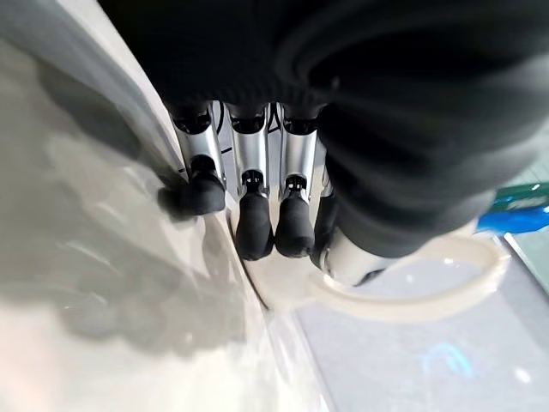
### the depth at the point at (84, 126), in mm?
80 millimeters

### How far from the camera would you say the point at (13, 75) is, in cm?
6.1 centimeters

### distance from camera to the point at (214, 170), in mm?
135 millimeters

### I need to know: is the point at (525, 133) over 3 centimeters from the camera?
yes

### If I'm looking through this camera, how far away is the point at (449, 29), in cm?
4.2 centimeters

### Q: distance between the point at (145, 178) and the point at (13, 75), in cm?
4.9 centimeters

